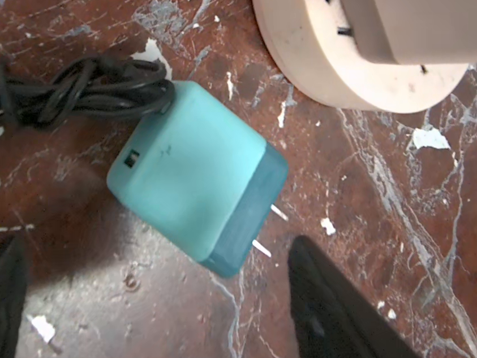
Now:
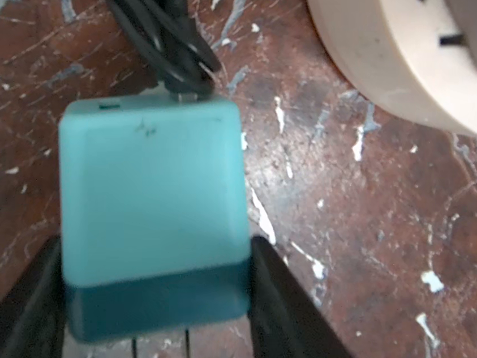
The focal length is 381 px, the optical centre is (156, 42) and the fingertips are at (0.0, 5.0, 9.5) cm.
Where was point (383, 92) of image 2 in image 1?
[300, 74]
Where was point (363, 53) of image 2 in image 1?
[290, 39]
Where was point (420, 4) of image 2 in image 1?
[327, 5]
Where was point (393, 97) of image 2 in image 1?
[306, 79]
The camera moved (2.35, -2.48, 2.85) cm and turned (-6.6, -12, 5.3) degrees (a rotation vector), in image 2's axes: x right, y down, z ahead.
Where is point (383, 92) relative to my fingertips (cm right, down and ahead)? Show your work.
In image 1: (300, 74)
Lens distortion: small
With the camera's turn undone = (300, 74) rotated by (6.6, 12, -5.3) degrees = (401, 12)
Shift in y = 12 − 92 = -80 px
Pixels from centre = 12 − 42 = -30 px
Depth = (focal length × move down − pixels from centre × move ahead) / shift = (381 × (-2.48) − (-30) × 2.85) / (-80) = (-944.88 − (-85.5)) / (-80) = -859.38 / (-80) = 10.7 cm
Right of the camera = (x − centre x) × depth / focal length = (383 − 156) × 10.7 / 381 = 6.4 cm
Down from the camera = (y − centre y) × depth / focal length = (92 − 42) × 10.7 / 381 = 1.4 cm
Offset = (right, down, depth) − fingertips = (6.4, 1.4, 10.7) − (0.0, 5.0, 9.5) = (6.4, -3.6, 1.2) cm
Between the fingers? no
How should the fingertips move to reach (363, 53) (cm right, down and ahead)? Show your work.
In image 1: (290, 39)
Lens distortion: small
With the camera's turn undone = (290, 39) rotated by (6.6, 12, -5.3) degrees = (387, -26)
Shift in y = -26 − 53 = -79 px
Pixels from centre = -26 − 42 = -68 px
Depth = (focal length × move down − pixels from centre × move ahead) / shift = (381 × (-2.48) − (-68) × 2.85) / (-79) = (-944.88 − (-193.8)) / (-79) = -751.08 / (-79) = 9.5 cm
Right of the camera = (x − centre x) × depth / focal length = (363 − 156) × 9.5 / 381 = 5.2 cm
Down from the camera = (y − centre y) × depth / focal length = (53 − 42) × 9.5 / 381 = 0.3 cm
Offset = (right, down, depth) − fingertips = (5.2, 0.3, 9.5) − (0.0, 5.0, 9.5) = (5.2, -4.7, 0.0) cm
Between the fingers? no
